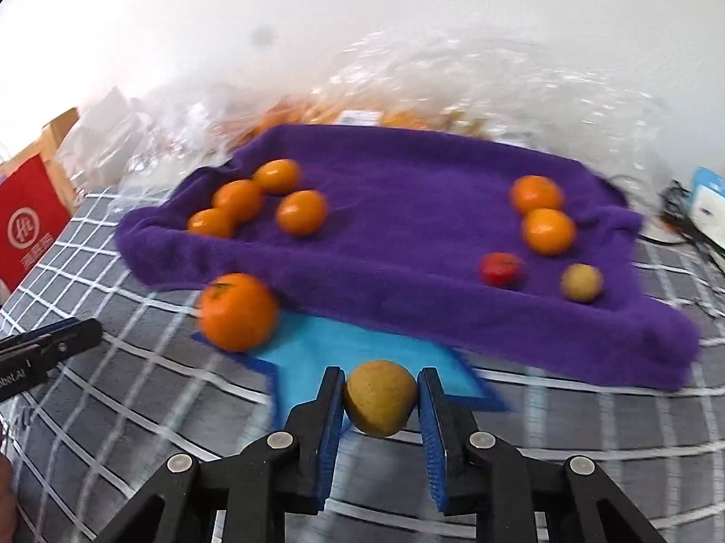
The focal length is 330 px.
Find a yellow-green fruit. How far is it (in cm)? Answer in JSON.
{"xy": [381, 389], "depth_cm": 10.5}
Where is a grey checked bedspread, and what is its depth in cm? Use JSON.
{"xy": [195, 411], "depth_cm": 14.1}
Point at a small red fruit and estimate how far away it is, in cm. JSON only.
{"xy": [498, 267], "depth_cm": 18.3}
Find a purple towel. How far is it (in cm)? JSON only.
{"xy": [417, 204], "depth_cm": 25.9}
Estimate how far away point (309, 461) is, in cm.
7.2
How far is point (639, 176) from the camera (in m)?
0.294
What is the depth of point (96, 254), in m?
0.239
